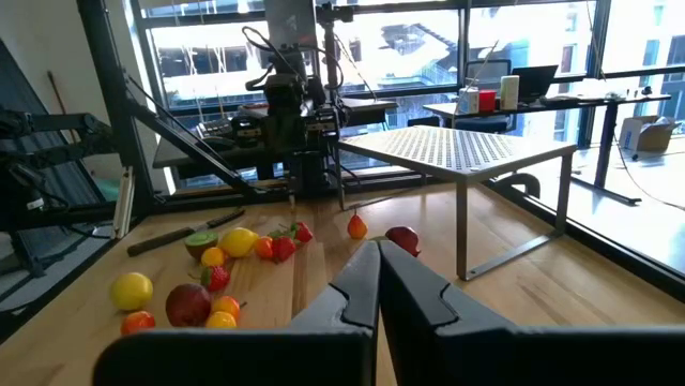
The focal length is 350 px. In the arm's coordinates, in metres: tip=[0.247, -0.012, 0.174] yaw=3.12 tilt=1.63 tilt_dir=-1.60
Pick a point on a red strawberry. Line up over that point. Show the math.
Red strawberry: pixel (215, 279)
Spot straight below the gripper: below the picture
Gap right in the picture ~ -0.193 m
Gap up in the picture ~ 0.284 m
Picture right, in the arm's axes = (cos(yaw), sin(yaw)) = (cos(3.12), sin(3.12)) = (-1.000, 0.022)
Picture up, in the arm's axes = (-sin(yaw), cos(yaw)) = (-0.022, -1.000)
Move = gap right * picture right + gap up * picture up = -0.193 * (-1.000, 0.022) + 0.284 * (-0.022, -1.000) = (0.187, -0.288) m
New position = tip + move = (0.247, -0.012) + (0.187, -0.288) = (0.434, -0.300) m
Distance to move = sqrt(0.187**2 + (-0.288)**2) = 0.343 m
Lined up before moving (within 0.02 m)? 0.343 >= 0.02, so no
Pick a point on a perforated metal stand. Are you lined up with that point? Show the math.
Perforated metal stand: pixel (465, 157)
Spot straight below the gripper: below the picture
Gap right in the picture ~ 0.135 m
Gap up in the picture ~ 0.340 m
Picture right, in the arm's axes = (cos(yaw), sin(yaw)) = (cos(3.12), sin(3.12)) = (-1.000, 0.022)
Picture up, in the arm's axes = (-sin(yaw), cos(yaw)) = (-0.022, -1.000)
Move = gap right * picture right + gap up * picture up = 0.135 * (-1.000, 0.022) + 0.340 * (-0.022, -1.000) = (-0.142, -0.337) m
New position = tip + move = (0.247, -0.012) + (-0.142, -0.337) = (0.105, -0.349) m
Distance to move = sqrt((-0.142)**2 + (-0.337)**2) = 0.366 m
Lined up (within 0.02 m)? 0.366 >= 0.02, so no
